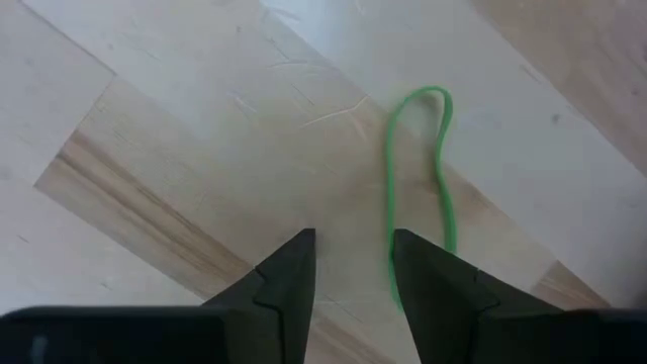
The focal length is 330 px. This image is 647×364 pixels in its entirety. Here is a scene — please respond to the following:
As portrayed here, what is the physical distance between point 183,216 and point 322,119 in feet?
0.18

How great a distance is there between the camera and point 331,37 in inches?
4.00

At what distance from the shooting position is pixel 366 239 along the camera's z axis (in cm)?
11.1

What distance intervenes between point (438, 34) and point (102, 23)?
10.1 centimetres

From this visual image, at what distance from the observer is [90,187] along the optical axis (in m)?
0.10

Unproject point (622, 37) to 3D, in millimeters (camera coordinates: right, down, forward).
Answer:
(102, -50, 112)

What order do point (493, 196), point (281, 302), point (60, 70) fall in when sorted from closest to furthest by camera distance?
point (281, 302) → point (60, 70) → point (493, 196)

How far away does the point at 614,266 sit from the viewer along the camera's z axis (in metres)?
0.12

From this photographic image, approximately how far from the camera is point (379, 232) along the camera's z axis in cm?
11.2

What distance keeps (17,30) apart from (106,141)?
0.04m

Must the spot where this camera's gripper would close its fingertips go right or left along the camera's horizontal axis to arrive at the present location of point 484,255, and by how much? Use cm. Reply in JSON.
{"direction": "right", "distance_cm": 4.7}

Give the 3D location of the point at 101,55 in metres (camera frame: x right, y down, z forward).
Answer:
(-0.065, -0.038, 0.095)

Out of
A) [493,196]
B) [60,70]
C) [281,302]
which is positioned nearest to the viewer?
[281,302]

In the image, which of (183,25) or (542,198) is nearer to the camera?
(183,25)

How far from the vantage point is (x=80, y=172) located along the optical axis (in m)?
0.10

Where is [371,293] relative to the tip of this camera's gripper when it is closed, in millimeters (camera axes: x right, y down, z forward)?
(6, 20, 5)

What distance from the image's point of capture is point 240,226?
0.11 meters

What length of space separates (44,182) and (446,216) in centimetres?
12.8

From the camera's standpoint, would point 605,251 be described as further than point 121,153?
Yes

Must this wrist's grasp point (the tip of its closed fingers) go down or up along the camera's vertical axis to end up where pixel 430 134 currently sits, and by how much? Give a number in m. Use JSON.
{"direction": "up", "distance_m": 0.035}

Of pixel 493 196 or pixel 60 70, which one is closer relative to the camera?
pixel 60 70

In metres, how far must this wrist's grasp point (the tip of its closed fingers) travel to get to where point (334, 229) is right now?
0.008

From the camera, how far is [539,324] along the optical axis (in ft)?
0.14

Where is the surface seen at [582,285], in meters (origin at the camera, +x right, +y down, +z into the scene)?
(0.098, 0.038, 0.123)

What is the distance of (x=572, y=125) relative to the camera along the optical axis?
0.11 meters

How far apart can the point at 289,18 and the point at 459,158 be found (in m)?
0.07
